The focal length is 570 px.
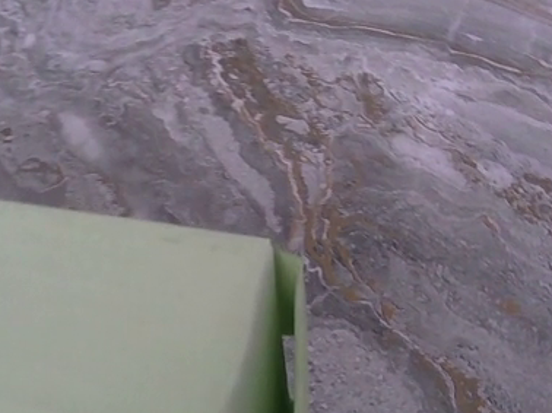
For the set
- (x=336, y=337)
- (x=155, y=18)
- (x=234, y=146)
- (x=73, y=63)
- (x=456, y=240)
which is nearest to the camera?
(x=336, y=337)

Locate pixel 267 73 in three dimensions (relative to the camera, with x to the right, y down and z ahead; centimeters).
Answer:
(-0.4, -6.5, 28.6)

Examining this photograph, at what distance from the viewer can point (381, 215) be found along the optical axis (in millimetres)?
244

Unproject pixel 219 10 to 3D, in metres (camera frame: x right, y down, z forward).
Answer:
(-0.030, -0.104, 0.310)

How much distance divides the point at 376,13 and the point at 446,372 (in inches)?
7.73

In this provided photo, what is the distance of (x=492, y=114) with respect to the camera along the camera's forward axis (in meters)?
0.278

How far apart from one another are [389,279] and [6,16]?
9.35 inches

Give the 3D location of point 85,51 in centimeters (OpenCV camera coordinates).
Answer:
(-9.6, -7.7, 29.0)

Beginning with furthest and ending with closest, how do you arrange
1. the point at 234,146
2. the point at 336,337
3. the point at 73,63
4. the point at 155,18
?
1. the point at 155,18
2. the point at 73,63
3. the point at 234,146
4. the point at 336,337

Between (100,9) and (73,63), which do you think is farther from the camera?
(100,9)

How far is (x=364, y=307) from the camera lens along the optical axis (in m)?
0.220

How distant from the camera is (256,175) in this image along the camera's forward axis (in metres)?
0.252

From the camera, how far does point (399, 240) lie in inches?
9.35

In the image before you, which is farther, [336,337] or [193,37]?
[193,37]

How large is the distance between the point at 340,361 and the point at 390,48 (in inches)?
6.66

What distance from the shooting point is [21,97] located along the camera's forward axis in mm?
272

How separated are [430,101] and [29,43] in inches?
7.94

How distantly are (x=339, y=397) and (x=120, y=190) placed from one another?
125mm

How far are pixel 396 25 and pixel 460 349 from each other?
7.02 inches

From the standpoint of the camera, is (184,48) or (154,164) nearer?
(154,164)

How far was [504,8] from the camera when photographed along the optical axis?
1.053 ft

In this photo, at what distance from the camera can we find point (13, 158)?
0.826ft

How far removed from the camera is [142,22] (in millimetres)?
303
